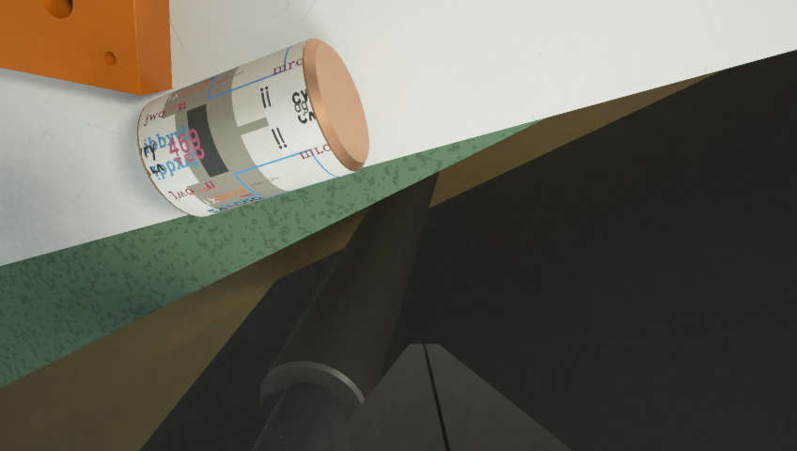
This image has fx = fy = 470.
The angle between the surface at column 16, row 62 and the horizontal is 0°.
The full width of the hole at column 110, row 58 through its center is 8 millimetres.
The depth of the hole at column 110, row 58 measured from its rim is 5 millimetres.
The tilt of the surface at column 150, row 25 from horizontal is 90°.
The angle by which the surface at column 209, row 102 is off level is 40°.
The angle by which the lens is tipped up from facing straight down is 25°.
